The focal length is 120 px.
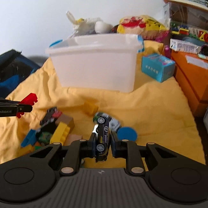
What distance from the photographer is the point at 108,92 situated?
340mm

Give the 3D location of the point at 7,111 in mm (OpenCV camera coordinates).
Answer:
(-166, 11, 156)

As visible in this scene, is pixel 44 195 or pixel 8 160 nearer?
pixel 44 195

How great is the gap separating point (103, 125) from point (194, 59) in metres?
0.375

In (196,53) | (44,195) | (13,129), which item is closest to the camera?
(44,195)

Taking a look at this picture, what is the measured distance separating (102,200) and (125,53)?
26.9cm

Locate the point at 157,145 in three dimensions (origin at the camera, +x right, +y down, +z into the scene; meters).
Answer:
(0.042, 0.033, 0.084)

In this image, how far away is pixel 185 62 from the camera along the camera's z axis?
0.999 feet

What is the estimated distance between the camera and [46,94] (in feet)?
1.158

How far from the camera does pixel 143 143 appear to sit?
20.9 centimetres

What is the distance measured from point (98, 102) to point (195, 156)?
0.856 feet

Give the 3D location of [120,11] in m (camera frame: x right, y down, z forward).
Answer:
(0.110, -0.596, 0.595)

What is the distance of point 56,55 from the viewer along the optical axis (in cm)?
29.8

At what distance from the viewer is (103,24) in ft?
1.944

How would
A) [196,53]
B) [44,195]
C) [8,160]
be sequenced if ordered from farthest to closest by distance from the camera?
[196,53], [8,160], [44,195]

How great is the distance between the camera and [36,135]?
0.217 metres

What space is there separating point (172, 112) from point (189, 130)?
0.203ft

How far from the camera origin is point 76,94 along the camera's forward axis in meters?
0.346

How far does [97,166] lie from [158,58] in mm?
390

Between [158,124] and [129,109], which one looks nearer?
[158,124]

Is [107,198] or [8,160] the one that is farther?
[8,160]

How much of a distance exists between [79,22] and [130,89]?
21.28 inches

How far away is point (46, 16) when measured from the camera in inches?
26.60
